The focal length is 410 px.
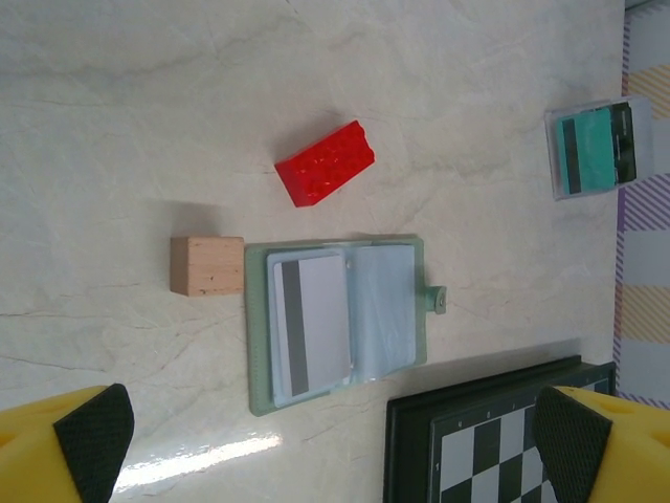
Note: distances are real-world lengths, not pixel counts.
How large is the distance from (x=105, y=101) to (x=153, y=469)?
0.633 feet

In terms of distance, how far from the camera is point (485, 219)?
40.3 centimetres

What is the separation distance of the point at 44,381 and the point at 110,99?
13.9 cm

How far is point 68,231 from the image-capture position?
194 millimetres

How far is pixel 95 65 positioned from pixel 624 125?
0.540 meters

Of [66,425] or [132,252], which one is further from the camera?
[132,252]

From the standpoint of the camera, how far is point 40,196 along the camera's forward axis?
18.7 cm

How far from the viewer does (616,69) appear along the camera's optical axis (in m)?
0.606

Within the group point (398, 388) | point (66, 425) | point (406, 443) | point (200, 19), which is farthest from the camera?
point (398, 388)

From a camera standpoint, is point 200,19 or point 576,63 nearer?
point 200,19

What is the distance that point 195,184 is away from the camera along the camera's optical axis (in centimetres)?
23.0

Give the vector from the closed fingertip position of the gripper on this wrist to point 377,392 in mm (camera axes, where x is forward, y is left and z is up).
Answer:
(225, -37, -73)

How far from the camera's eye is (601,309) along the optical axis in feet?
1.912

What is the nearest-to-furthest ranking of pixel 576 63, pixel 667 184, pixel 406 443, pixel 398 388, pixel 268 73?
pixel 268 73 < pixel 406 443 < pixel 398 388 < pixel 576 63 < pixel 667 184

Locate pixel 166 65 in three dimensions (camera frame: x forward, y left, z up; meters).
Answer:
(0.220, 0.087, 0.101)

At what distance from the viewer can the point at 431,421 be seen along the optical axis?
29.5 centimetres

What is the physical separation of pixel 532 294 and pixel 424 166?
0.224 meters

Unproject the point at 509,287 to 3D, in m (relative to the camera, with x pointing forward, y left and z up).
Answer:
(0.432, -0.190, -0.037)

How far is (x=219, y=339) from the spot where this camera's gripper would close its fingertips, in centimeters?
16.1

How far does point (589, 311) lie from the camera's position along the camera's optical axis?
560 millimetres

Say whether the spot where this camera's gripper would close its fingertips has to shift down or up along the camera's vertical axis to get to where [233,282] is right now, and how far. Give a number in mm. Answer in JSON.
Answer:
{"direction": "up", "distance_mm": 20}

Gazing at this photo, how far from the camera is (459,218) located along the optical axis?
0.377 meters

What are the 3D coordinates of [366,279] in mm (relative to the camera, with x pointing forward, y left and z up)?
(297, -27, -19)

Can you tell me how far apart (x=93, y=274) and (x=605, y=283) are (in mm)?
651

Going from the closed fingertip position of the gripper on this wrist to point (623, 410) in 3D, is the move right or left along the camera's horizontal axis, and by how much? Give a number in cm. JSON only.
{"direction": "right", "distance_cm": 5.4}

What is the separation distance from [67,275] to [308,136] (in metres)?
0.164

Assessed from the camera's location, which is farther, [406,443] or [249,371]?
[406,443]
